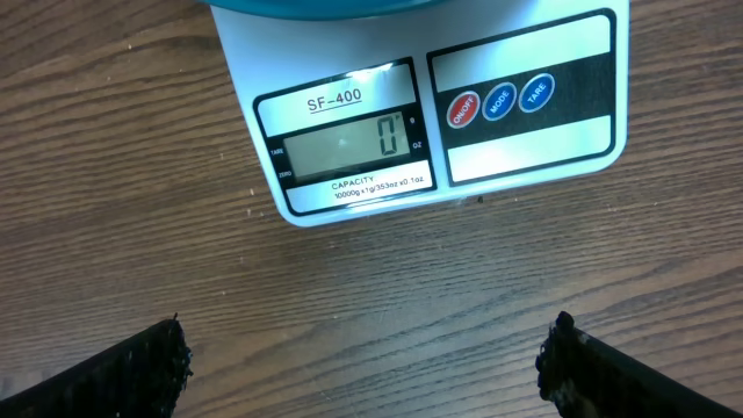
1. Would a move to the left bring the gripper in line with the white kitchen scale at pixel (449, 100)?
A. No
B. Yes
A
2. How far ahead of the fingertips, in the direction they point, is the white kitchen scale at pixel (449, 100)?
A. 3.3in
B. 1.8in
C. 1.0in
A
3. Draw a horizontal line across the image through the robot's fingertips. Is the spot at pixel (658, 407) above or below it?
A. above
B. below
B
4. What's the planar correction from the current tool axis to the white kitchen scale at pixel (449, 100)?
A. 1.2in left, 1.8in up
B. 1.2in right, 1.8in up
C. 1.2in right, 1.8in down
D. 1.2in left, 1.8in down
B
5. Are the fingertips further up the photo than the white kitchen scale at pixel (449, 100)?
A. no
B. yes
A
